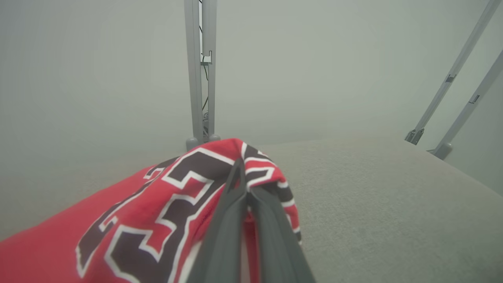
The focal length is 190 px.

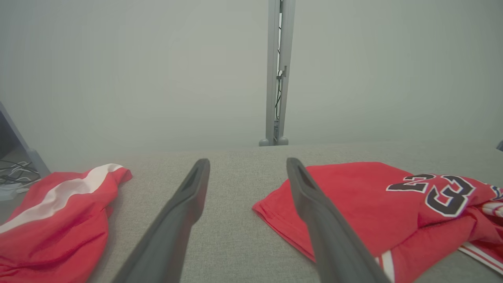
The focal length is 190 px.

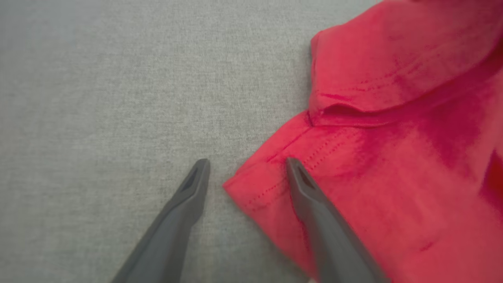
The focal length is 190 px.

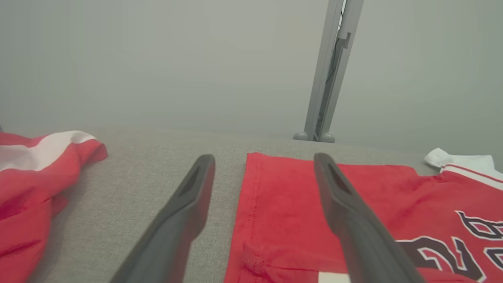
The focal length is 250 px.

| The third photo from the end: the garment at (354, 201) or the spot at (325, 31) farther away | the spot at (325, 31) |
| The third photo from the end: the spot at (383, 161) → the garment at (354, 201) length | 203 mm |
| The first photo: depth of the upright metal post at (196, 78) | 535 mm |
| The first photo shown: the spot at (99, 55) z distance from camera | 436 mm |
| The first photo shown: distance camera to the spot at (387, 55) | 657 mm |
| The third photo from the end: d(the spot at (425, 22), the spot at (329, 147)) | 532 mm |
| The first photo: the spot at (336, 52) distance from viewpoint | 605 mm |
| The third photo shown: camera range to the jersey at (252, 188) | 92 mm |
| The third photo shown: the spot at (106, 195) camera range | 84 mm |
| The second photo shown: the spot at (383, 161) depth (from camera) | 386 mm |
